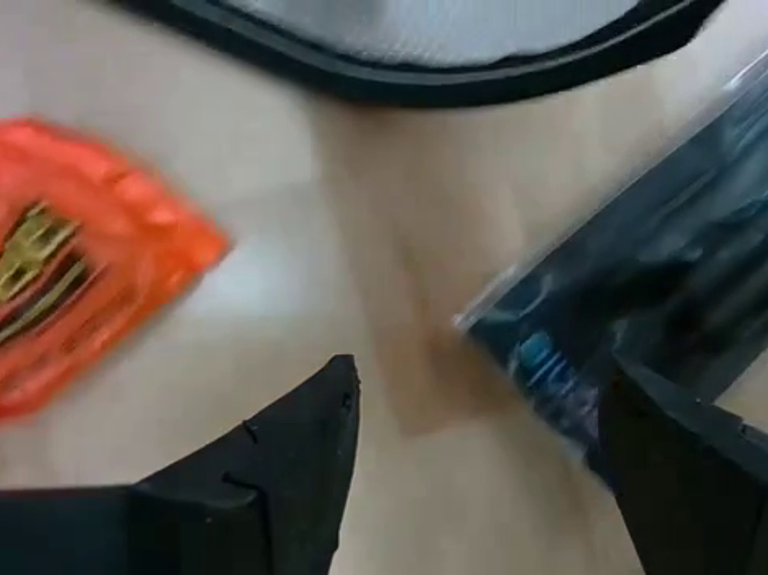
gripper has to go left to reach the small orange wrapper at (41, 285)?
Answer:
Yes
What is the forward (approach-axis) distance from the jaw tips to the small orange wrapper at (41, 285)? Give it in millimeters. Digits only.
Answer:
15
